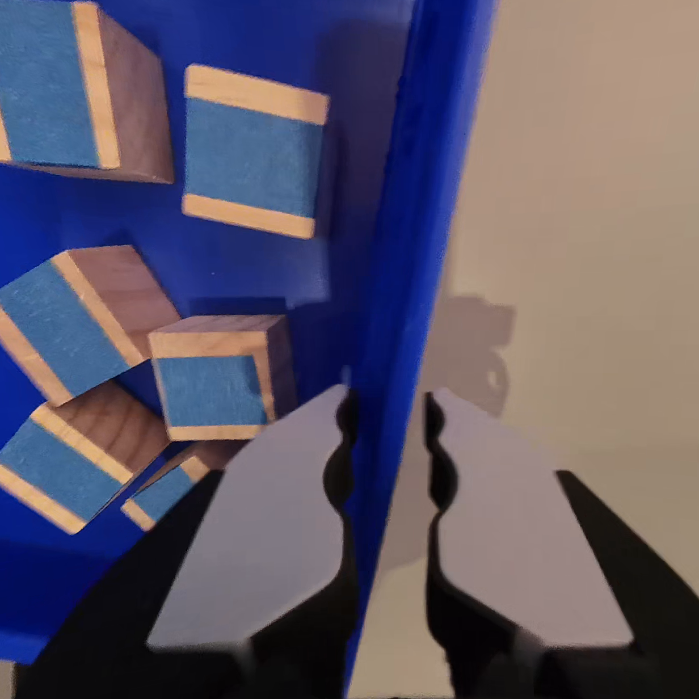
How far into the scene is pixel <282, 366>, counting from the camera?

~17.5 centimetres

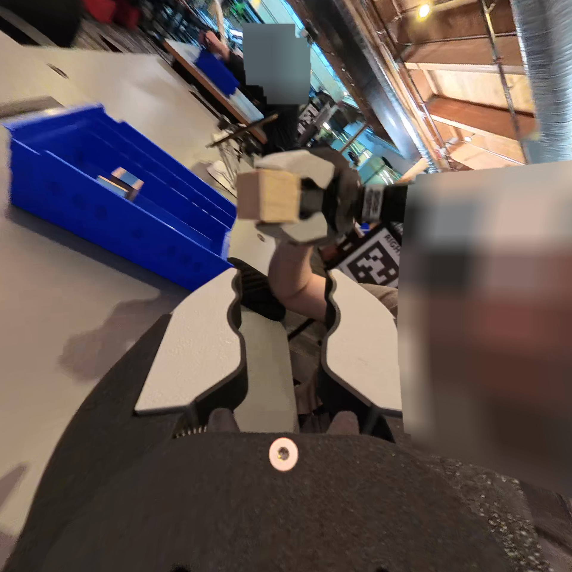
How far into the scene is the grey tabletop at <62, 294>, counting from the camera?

~28.0 centimetres

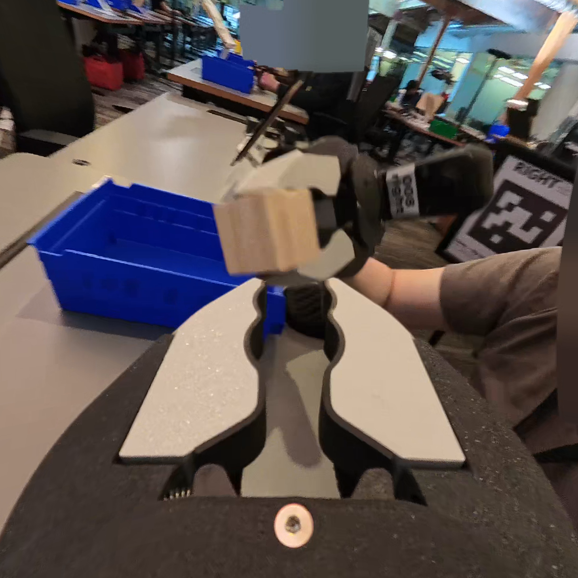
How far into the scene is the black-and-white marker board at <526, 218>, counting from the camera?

~72.5 centimetres

